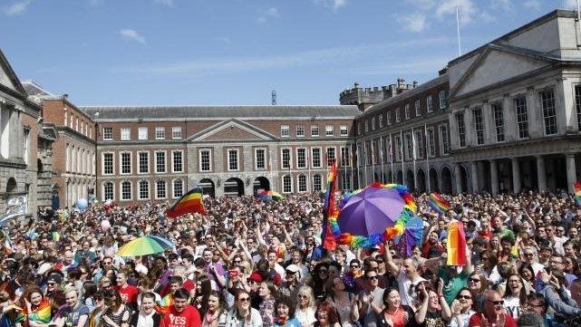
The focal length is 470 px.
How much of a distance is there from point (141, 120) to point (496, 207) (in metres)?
55.3

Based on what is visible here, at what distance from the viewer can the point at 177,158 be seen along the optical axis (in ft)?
212

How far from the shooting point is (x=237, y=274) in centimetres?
794

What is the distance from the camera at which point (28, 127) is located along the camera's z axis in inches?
1372

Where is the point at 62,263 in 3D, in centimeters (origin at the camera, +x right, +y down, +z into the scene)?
(-559, 246, 1178)

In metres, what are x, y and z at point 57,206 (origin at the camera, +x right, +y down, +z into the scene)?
(-20.98, 3.93, 43.21)

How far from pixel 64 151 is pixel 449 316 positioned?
47.1 meters

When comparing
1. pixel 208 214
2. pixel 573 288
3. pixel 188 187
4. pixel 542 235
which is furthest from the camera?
pixel 188 187

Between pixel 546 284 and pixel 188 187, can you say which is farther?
pixel 188 187

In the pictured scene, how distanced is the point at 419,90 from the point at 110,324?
156ft

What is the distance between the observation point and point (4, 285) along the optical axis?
8151mm

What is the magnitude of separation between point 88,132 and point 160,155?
960cm

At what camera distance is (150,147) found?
211ft

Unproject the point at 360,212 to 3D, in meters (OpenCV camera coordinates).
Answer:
(1.26, 0.88, 8.37)

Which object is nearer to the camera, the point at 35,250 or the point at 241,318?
the point at 241,318

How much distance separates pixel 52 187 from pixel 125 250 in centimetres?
3566

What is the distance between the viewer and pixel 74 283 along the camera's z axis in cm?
895

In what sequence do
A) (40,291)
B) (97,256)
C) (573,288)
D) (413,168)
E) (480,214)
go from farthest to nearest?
(413,168) → (480,214) → (97,256) → (40,291) → (573,288)

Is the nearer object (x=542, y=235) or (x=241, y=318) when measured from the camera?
(x=241, y=318)

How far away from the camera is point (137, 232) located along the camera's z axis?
18.8 m

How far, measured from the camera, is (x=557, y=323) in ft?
17.4

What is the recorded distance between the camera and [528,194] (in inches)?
1085

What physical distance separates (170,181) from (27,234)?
1795 inches
